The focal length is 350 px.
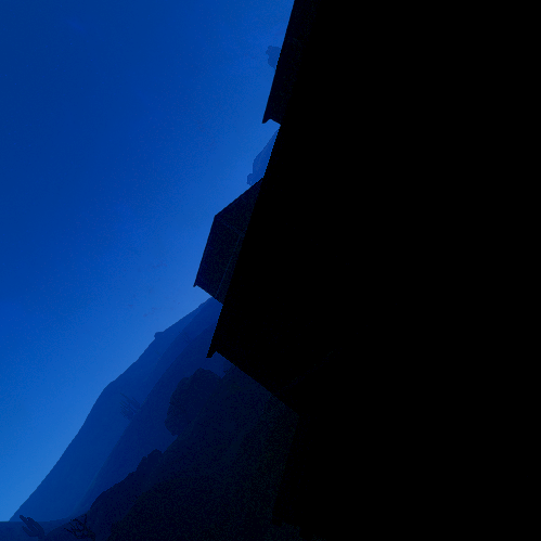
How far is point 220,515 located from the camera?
22.0m

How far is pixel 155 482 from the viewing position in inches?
1406

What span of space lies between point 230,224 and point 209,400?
2982cm

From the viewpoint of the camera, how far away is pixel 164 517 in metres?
24.9

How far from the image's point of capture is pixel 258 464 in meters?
21.6

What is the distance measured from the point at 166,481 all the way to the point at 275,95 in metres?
33.2

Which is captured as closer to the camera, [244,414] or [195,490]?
[195,490]

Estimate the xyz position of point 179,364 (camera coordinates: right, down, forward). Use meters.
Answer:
(-20.86, 21.09, 77.03)

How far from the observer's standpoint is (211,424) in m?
41.4

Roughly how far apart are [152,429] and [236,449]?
45881 mm

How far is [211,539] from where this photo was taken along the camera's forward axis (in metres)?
21.0

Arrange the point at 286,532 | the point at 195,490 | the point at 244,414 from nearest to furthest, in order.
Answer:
the point at 286,532 → the point at 195,490 → the point at 244,414

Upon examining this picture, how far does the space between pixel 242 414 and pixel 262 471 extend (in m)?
21.1

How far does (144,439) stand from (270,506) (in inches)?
2529

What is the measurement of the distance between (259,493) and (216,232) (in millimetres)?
16004

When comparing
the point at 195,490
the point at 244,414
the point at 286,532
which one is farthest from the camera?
the point at 244,414

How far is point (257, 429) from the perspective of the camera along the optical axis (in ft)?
97.3

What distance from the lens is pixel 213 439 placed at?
39.6 m

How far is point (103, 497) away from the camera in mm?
43211

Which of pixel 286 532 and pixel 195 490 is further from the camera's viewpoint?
pixel 195 490

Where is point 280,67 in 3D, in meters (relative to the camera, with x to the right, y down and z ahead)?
(0.28, -7.18, 12.16)

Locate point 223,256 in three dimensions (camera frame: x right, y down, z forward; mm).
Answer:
(-3593, -1071, 25476)
